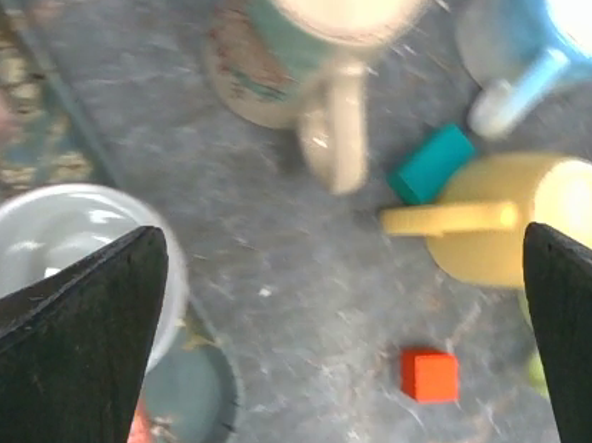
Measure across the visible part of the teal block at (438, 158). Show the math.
Physical size ≈ 5.6 cm
Edges: (401, 199), (463, 132)
Size in pixels = sqrt((463 - 401)^2 + (199 - 132)^2) = 91 px
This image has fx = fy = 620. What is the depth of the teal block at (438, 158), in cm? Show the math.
Distance from the camera = focal length * physical size / size in pixels = 620 * 5.6 / 91 = 38.2 cm
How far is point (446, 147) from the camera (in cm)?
37.7
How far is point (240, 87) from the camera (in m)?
0.329
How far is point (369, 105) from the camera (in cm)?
39.2
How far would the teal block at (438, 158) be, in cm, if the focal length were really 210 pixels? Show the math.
Distance from the camera = focal length * physical size / size in pixels = 210 * 5.6 / 91 = 12.9 cm
